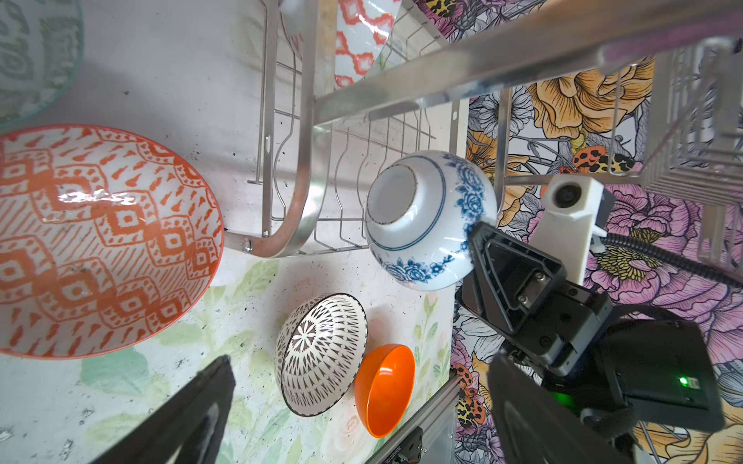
For alignment with the orange-white bowl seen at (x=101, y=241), the direction of travel is left.
The along-axis distance from the fingertips to the orange-white bowl works out to 9 centimeters.
